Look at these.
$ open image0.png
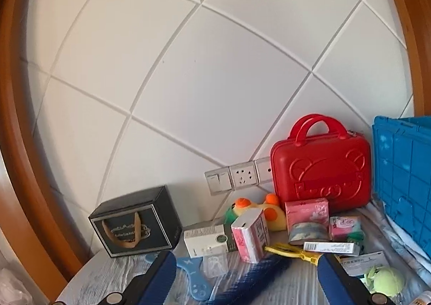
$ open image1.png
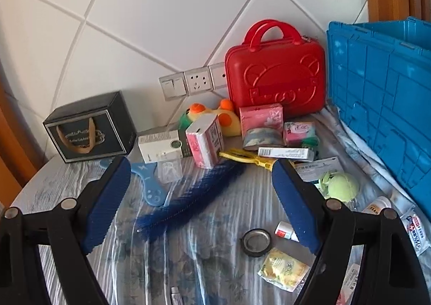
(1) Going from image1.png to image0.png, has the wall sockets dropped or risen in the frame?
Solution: dropped
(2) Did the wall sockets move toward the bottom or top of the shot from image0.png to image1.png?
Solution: top
